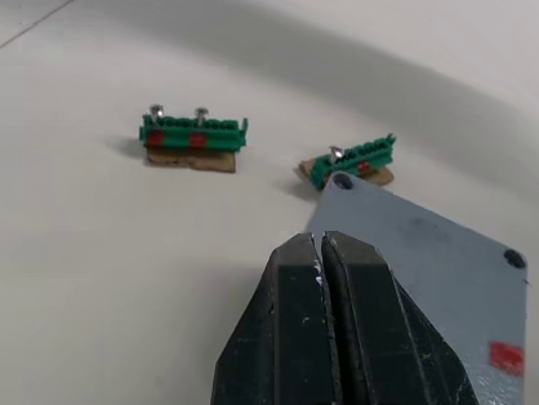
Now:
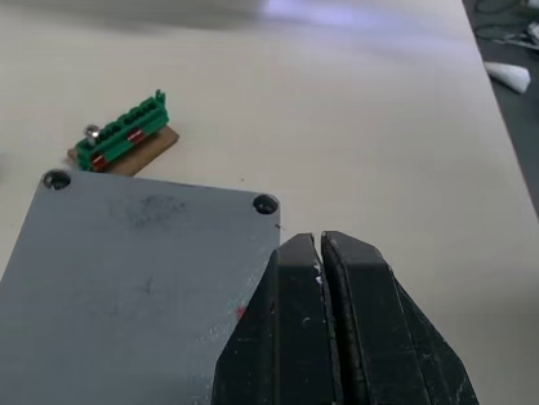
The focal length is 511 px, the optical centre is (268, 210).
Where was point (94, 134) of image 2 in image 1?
[337, 154]
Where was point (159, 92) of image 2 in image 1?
[390, 135]
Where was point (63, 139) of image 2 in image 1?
[295, 152]
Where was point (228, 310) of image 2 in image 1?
[479, 333]
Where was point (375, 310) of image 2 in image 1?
on the gripper
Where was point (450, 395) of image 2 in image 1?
on the gripper
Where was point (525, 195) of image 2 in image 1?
out of view
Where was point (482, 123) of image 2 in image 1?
out of view
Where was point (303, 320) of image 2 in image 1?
on the gripper
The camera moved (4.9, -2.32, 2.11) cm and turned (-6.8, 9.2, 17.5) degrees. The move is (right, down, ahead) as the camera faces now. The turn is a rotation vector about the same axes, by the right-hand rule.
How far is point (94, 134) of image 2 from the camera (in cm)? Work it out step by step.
Match in image 1: (337, 154)
Lens distortion: small
With the camera's turn undone = (337, 154) rotated by (6.8, -9.2, -17.5) degrees = (227, 87)
Disparity in x = 227 - 94 = 133 px
Pixels from centre = 227 - 268 = -41 px
Depth = (focal length · move right - pixels from centre · move ahead) / disparity = (511 · 4.9 - (-41) · 2.11) / 133 = (2503.9 - (-86.51)) / 133 = 2590.41 / 133 = 19.5 cm
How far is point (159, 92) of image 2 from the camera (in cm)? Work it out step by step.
Match in image 1: (390, 135)
Lens distortion: small
With the camera's turn undone = (390, 135) rotated by (6.8, -9.2, -17.5) degrees = (272, 53)
Disparity in x = 272 - 159 = 113 px
Pixels from centre = 272 - 268 = 4 px
Depth = (focal length · move right - pixels from centre · move ahead) / disparity = (511 · 4.9 - 4 · 2.11) / 113 = (2503.9 - 8.44) / 113 = 2495.46 / 113 = 22.1 cm
